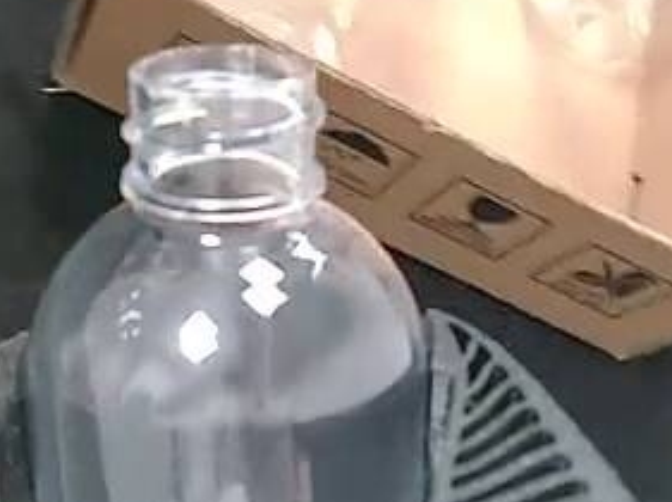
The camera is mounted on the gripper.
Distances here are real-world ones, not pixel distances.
Between point (434, 87) and point (300, 120), the distance is one hundred seventy-six millimetres.
The Euclidean distance from point (381, 338) to point (221, 290) measures seventeen millimetres.
Depth-wise, of point (278, 290) and point (434, 87), the nearer is point (278, 290).
